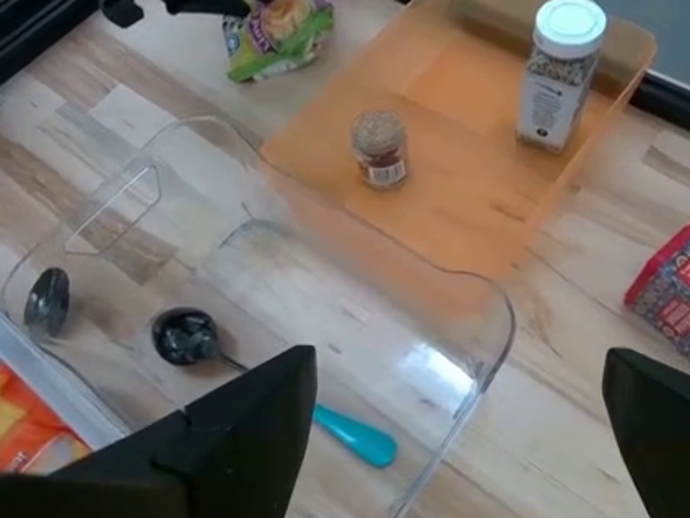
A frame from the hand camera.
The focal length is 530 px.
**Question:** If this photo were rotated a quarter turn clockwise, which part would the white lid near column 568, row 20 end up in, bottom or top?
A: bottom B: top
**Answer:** A

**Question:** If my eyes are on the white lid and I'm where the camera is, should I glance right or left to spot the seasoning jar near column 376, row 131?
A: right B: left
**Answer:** B

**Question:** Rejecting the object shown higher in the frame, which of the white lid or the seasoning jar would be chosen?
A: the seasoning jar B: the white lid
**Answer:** A

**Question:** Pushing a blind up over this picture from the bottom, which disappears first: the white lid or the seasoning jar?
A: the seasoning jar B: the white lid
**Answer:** A

